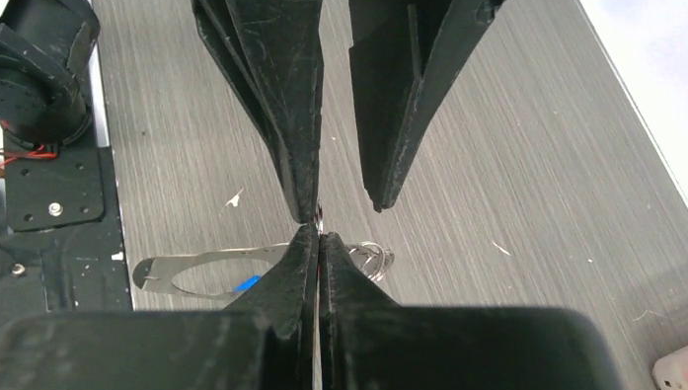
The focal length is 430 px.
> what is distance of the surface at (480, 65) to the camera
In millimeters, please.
574 mm.
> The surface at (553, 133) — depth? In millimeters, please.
571 mm.
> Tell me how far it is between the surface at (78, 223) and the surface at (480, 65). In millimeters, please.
503 mm.
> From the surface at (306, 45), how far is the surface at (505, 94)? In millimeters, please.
534 mm.
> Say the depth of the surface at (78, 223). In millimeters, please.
346 mm.
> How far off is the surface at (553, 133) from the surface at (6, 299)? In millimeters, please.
613 mm.
